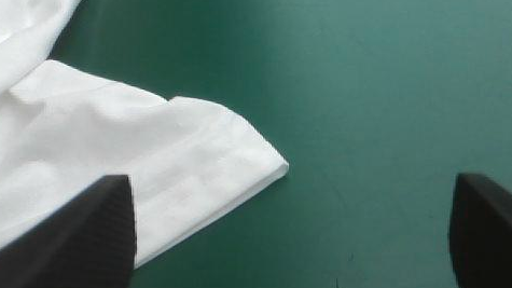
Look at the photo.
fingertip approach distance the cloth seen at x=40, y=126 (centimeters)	15
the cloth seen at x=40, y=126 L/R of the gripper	left
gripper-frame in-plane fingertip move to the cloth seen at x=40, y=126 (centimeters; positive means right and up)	[-13, -5]
